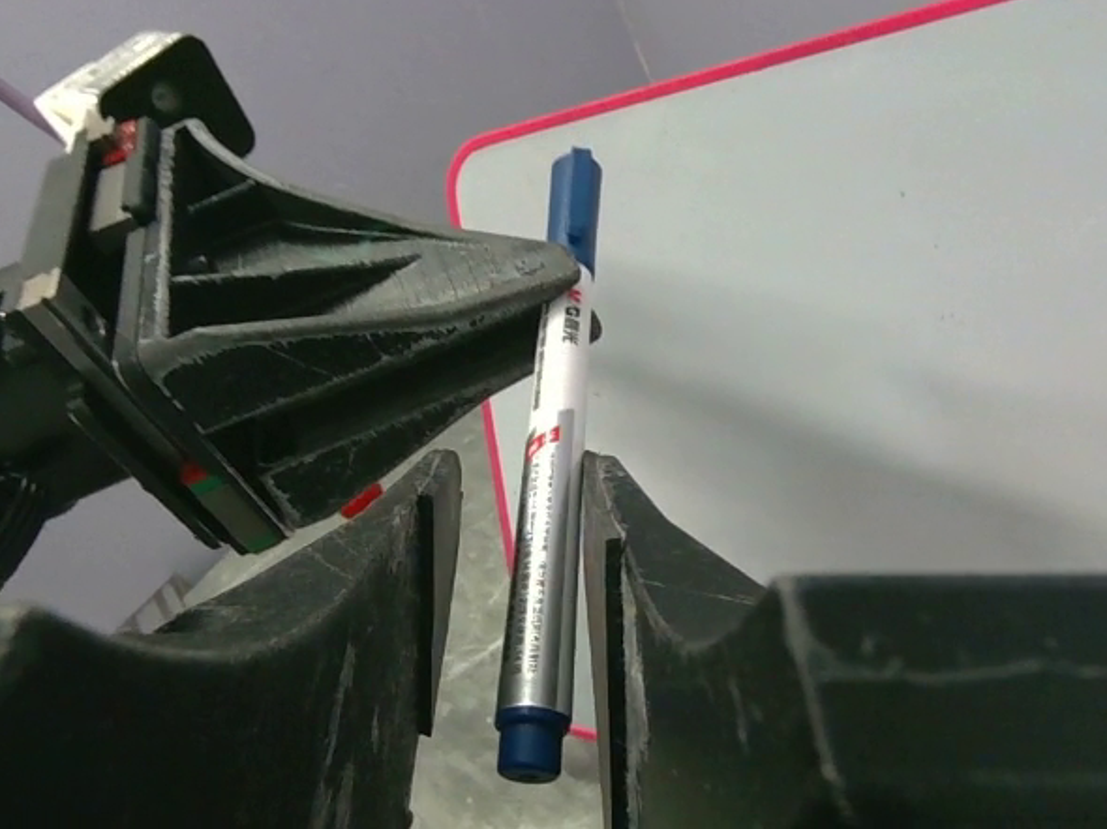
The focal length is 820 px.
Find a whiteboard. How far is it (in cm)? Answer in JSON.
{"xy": [965, 299], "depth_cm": 27.3}
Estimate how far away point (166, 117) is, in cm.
24.4
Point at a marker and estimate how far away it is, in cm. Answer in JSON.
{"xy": [539, 633], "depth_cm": 12.0}
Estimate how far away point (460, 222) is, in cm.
39.3
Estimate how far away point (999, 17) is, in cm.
25.3
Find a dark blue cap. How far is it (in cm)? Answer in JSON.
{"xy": [533, 726], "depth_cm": 11.2}
